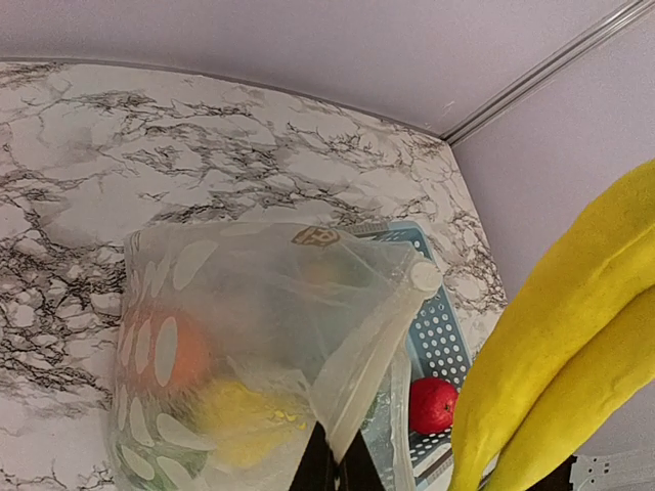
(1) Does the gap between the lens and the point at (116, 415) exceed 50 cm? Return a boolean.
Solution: False
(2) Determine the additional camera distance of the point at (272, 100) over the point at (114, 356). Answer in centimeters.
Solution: 24.1
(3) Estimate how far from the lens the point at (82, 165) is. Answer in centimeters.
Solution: 30.4
